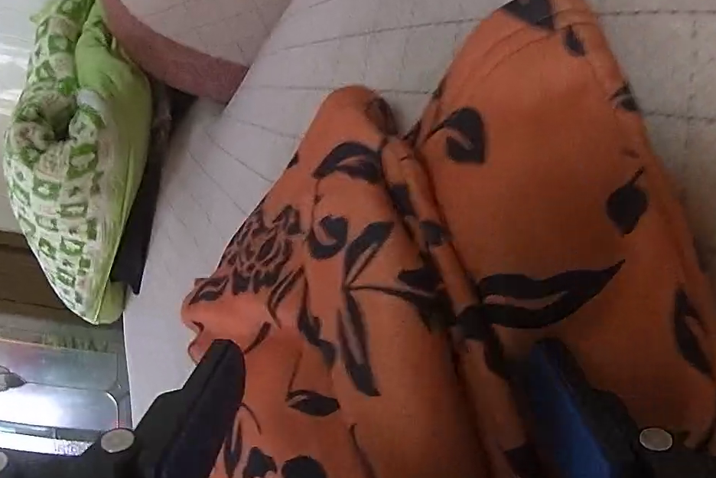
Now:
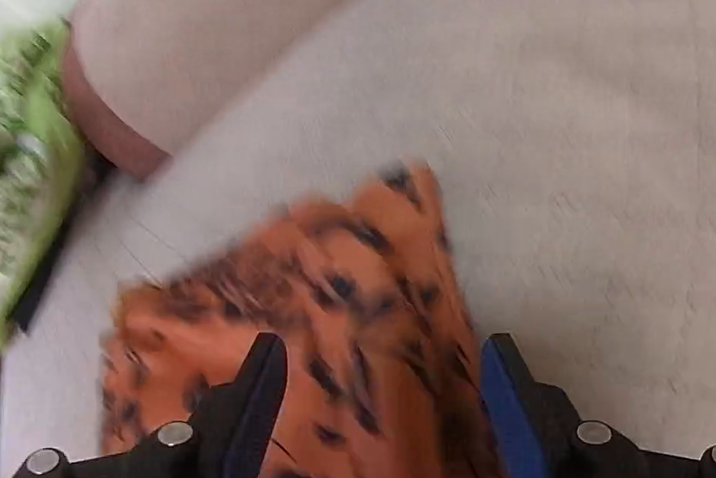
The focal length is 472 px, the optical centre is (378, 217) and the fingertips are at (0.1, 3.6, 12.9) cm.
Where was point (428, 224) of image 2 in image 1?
[595, 69]
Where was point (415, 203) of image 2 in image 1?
[572, 44]
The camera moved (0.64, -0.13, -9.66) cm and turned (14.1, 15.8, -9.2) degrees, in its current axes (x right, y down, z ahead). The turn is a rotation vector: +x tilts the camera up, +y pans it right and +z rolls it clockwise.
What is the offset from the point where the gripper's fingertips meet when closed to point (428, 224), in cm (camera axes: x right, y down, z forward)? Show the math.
Same point in image 1: (595, 69)
Lens distortion: too large to triangulate
Depth ≈ 23.5 cm
Right of the camera = (x − centre x) × depth ÷ focal length = (428 − 378) × 23.5 ÷ 472 = 2.5 cm
Down from the camera = (y − centre y) × depth ÷ focal length = (224 − 217) × 23.5 ÷ 472 = 0.3 cm
Offset = (right, down, depth) − fingertips = (2.5, 0.3, 23.5) − (0.1, 3.6, 12.9) = (2.4, -3.3, 10.6) cm
Between the fingers? no
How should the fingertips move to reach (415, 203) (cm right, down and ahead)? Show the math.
Same point in image 1: (572, 44)
Lens distortion: too large to triangulate
Depth ≈ 24.2 cm
Right of the camera = (x − centre x) × depth ÷ focal length = (415 − 378) × 24.2 ÷ 472 = 1.9 cm
Down from the camera = (y − centre y) × depth ÷ focal length = (203 − 217) × 24.2 ÷ 472 = -0.7 cm
Offset = (right, down, depth) − fingertips = (1.9, -0.7, 24.2) − (0.1, 3.6, 12.9) = (1.8, -4.3, 11.3) cm
Between the fingers? no
